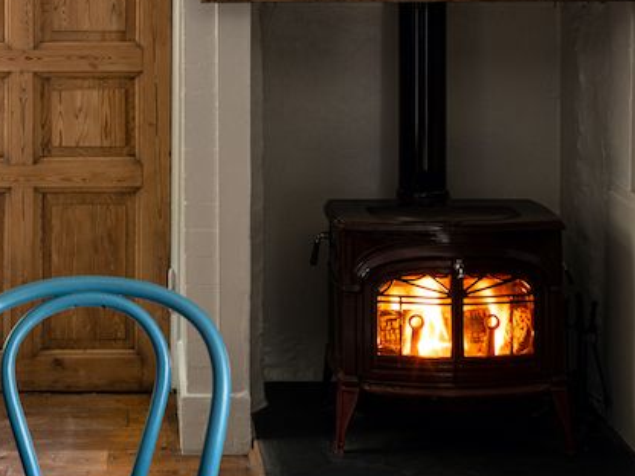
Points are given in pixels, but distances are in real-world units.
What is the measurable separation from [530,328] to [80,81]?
1.82 meters

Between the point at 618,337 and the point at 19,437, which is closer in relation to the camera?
the point at 19,437

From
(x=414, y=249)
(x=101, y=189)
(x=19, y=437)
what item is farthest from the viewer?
(x=101, y=189)

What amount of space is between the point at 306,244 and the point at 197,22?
1.00 meters

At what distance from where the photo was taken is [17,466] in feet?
16.4

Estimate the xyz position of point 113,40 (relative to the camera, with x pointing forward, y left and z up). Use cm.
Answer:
(580, 69, 67)

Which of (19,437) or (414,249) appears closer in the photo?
(19,437)

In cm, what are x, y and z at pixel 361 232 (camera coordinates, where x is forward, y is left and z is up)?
(489, -12, 2)

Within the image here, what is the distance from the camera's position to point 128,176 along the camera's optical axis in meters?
5.85

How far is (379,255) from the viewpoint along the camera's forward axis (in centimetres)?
487

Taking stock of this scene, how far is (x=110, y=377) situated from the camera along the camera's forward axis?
5951 millimetres

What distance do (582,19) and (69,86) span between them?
5.60 feet

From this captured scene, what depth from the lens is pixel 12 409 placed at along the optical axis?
2.61 metres

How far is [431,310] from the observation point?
4.93 m

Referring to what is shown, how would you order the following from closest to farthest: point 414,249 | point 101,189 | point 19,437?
point 19,437, point 414,249, point 101,189

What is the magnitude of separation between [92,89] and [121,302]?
3203 millimetres

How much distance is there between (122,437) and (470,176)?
4.70 ft

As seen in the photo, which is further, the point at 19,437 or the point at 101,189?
the point at 101,189

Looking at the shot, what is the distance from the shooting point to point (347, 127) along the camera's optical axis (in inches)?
224

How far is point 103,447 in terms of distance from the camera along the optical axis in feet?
17.4

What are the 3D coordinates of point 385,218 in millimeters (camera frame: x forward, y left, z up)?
(4986, -192, 55)

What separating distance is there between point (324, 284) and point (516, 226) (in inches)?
40.1

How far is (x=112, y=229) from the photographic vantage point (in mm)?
5869
